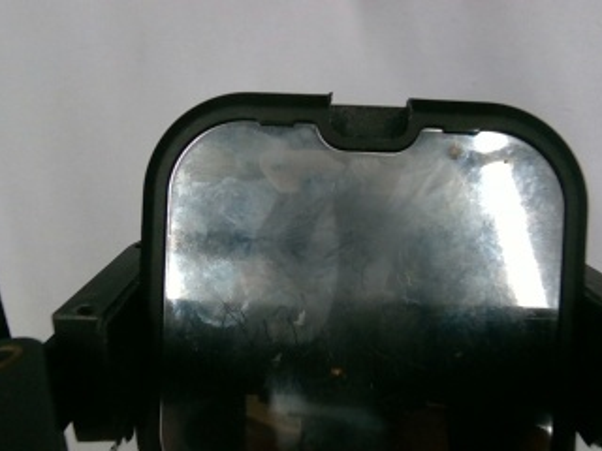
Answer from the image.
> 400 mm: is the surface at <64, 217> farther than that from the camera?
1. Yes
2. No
2. No
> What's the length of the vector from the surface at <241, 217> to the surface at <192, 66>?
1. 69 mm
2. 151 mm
2. 151 mm
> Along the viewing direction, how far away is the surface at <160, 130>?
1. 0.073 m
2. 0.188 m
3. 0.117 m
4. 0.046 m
2. 0.188 m
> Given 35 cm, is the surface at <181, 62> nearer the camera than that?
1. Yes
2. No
1. Yes
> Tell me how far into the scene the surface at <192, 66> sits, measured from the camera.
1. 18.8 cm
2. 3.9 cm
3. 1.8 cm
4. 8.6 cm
1. 18.8 cm
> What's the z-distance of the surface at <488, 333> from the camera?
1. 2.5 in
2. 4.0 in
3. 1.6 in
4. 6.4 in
1. 2.5 in
